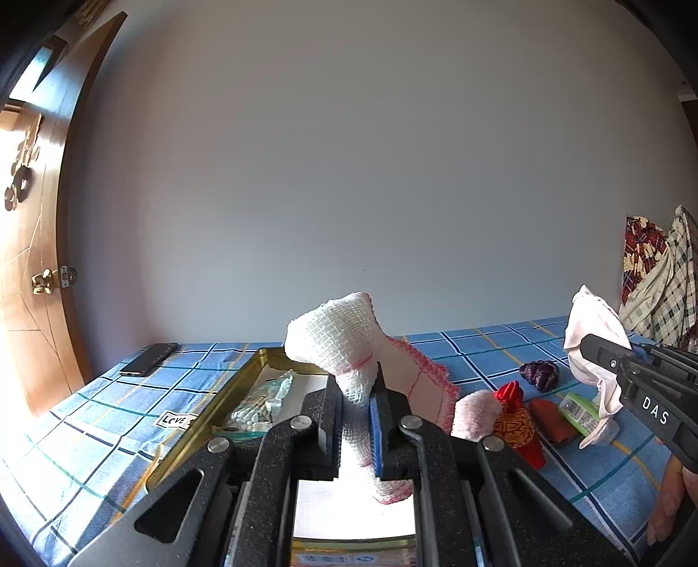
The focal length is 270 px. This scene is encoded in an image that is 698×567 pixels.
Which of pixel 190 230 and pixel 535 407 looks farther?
pixel 190 230

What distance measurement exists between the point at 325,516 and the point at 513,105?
0.83m

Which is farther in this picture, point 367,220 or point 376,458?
point 367,220

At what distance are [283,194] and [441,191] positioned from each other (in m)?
0.33

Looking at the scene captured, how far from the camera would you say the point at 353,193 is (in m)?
0.51

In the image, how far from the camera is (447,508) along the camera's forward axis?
0.138 ft

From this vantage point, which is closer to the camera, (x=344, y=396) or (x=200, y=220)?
(x=344, y=396)

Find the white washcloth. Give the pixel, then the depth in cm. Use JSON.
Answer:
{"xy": [340, 345], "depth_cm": 9.8}

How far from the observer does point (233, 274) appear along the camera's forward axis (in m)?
0.53

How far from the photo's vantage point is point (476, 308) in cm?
56.4

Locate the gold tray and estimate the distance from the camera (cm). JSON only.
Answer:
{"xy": [210, 406], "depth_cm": 22.6}

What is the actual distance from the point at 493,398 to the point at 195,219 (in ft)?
2.00

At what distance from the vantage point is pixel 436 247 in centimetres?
53.3

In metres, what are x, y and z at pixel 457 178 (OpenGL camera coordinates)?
(0.231, 0.261, -0.502)

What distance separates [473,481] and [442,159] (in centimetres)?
58.1

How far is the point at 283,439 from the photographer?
0.224 feet

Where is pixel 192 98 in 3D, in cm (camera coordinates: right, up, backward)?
(-38.9, 49.7, -43.3)

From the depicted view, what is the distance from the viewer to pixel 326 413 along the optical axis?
0.08m

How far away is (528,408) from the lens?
0.25 metres
